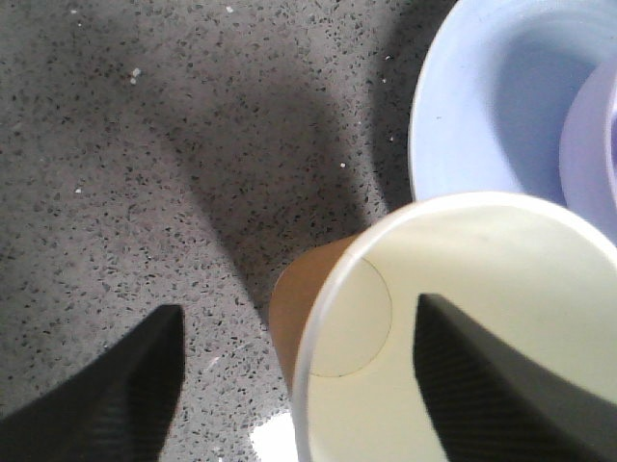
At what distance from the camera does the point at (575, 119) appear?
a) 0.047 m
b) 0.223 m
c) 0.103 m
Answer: b) 0.223 m
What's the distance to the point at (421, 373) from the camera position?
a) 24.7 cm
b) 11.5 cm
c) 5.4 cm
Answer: b) 11.5 cm
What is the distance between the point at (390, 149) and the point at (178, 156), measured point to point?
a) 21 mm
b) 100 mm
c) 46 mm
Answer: b) 100 mm
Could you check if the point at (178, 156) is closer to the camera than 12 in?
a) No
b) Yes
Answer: b) Yes
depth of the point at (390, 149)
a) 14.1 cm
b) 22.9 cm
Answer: b) 22.9 cm
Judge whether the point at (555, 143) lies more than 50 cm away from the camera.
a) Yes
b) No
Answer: b) No
